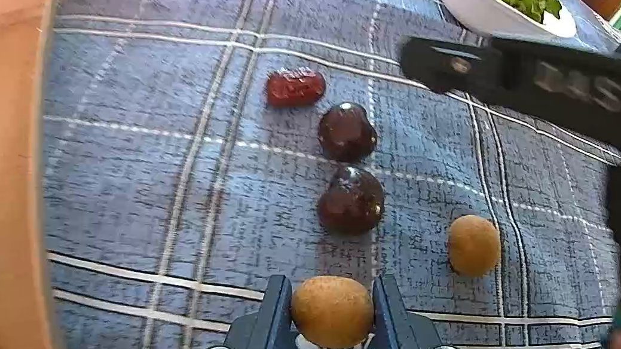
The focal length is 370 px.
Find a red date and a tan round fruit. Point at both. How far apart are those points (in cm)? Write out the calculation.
Red date: pixel (294, 88), depth ≈ 17.7 cm
Tan round fruit: pixel (332, 312), depth ≈ 11.0 cm
Offset across the image ≈ 9.0 cm
Depth offset = 17.7 - 11.0 = 6.7 cm
Total distance = sqrt(offset across the image^2 + depth offset^2) = sqrt(9.0^2 + 6.7^2) = 11.2 cm
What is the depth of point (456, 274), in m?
0.17
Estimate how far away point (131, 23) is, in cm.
19.2
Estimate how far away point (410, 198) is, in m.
0.18
